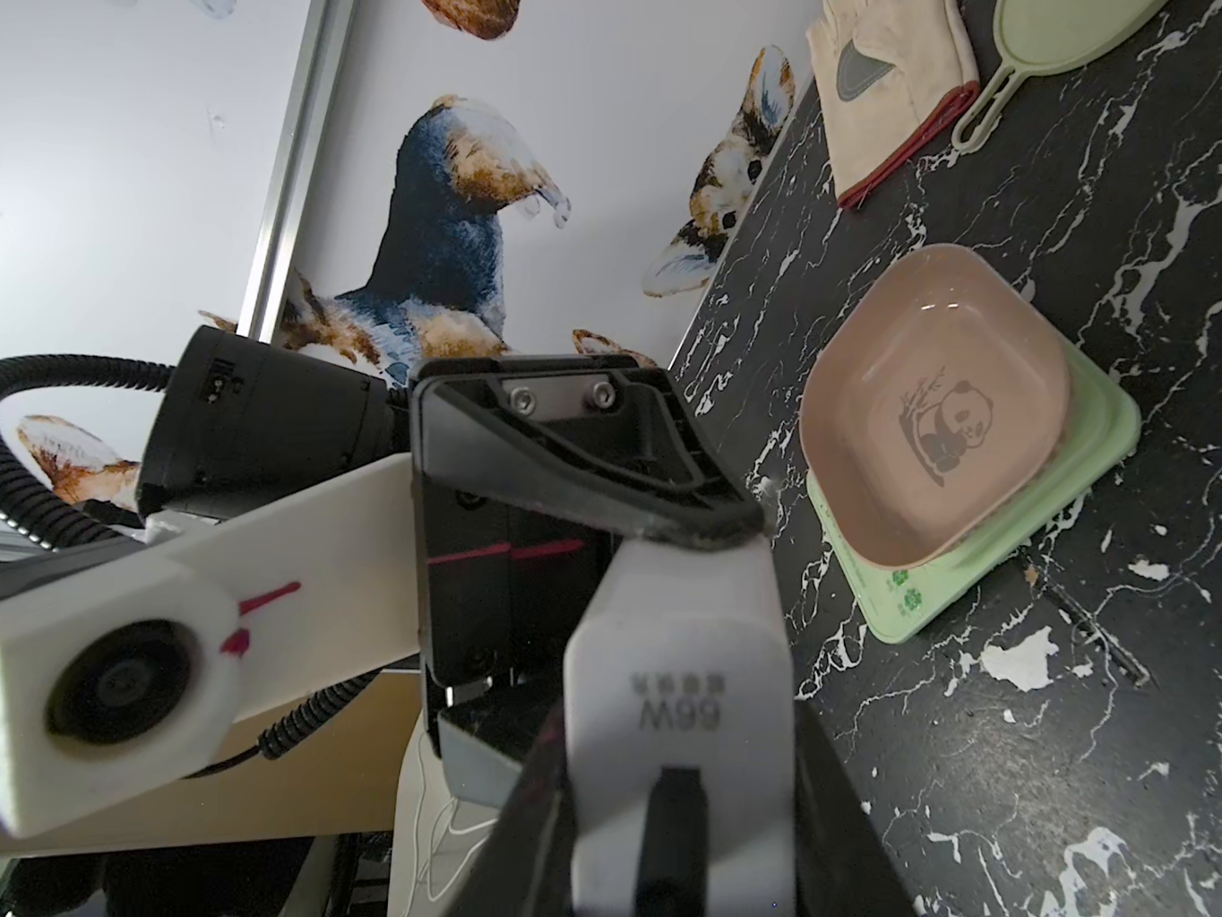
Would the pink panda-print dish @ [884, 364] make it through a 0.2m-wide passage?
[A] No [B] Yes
[B]
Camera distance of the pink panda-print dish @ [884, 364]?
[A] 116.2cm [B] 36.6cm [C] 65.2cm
[B]
